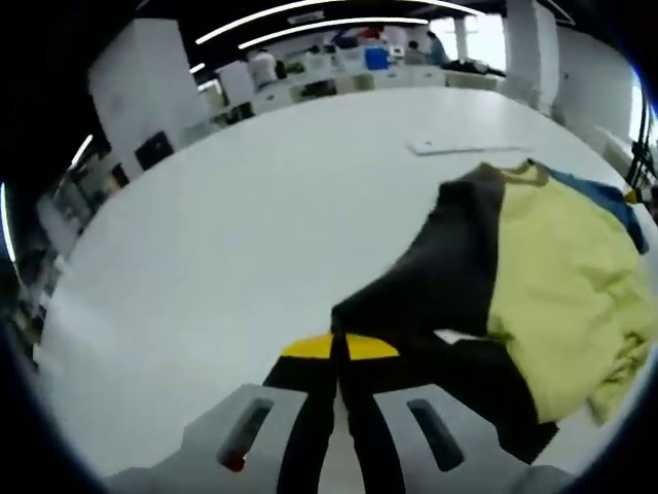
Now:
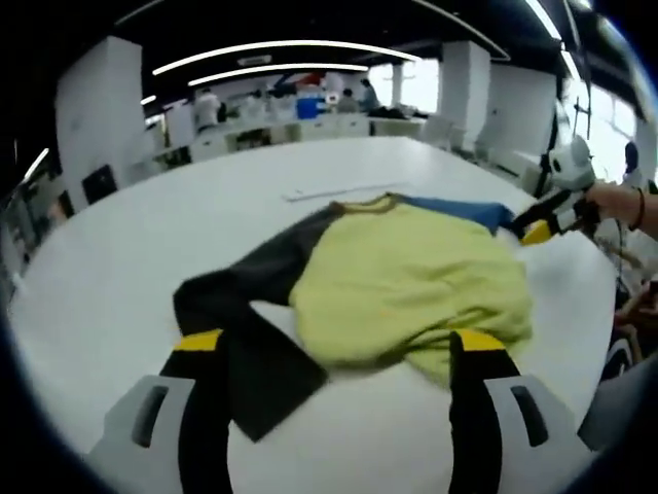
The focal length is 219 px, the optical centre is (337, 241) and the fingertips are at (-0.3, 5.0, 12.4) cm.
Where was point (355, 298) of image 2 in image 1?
[556, 319]
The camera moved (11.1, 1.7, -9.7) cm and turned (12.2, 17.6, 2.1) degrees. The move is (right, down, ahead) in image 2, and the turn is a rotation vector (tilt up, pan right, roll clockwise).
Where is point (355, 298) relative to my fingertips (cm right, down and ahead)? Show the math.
Same point in image 1: (556, 319)
Lens distortion: too large to triangulate
Depth by eye: about 21.6 cm
Right of the camera: about 1.8 cm
Down from the camera: about 5.8 cm
From the fingertips = (right, down, depth) - fingertips = (1.8, 5.8, 21.6) - (-0.3, 5.0, 12.4) = (2.1, 0.8, 9.2) cm
Between the fingers? no
